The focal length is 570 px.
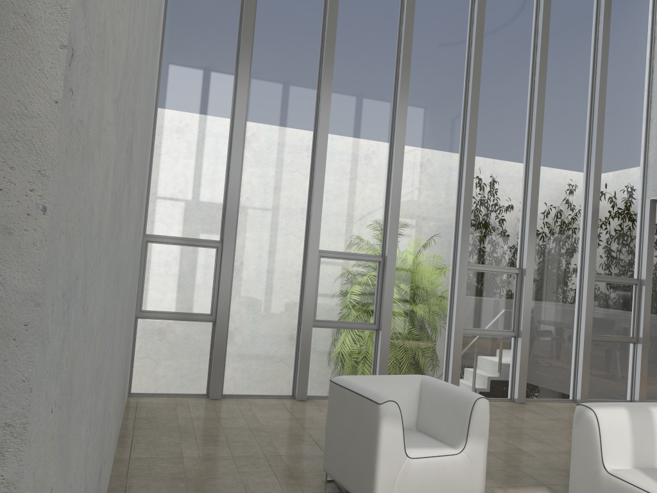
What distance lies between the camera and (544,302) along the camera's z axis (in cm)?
712

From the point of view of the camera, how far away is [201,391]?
232 inches

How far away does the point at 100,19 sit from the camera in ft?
4.02

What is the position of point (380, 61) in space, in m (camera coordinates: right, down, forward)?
(0.60, -2.12, 6.54)

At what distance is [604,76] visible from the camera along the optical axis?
7307 millimetres

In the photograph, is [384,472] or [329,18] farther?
[329,18]

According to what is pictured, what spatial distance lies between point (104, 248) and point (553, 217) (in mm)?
6447

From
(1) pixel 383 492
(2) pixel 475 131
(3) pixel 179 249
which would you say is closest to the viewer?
(1) pixel 383 492

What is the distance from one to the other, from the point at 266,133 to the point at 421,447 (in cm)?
383

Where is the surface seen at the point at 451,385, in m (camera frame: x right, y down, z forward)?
(0.82, 0.93, 3.79)

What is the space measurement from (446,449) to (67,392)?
8.92 feet

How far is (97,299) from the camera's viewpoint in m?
1.72

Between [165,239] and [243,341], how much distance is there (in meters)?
1.34

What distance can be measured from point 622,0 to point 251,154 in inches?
214

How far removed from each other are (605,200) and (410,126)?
2882 mm

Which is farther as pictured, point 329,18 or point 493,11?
point 493,11

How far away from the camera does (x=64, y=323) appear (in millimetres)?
1120

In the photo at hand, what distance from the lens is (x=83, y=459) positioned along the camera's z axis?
1.75m

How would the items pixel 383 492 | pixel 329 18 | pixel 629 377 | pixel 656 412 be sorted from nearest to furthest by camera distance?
pixel 383 492 → pixel 656 412 → pixel 329 18 → pixel 629 377

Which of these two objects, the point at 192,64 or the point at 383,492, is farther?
the point at 192,64

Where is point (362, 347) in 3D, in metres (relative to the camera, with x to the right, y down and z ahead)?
(0.38, 1.14, 6.42)

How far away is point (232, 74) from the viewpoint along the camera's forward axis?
6051mm

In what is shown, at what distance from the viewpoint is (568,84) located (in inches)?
287
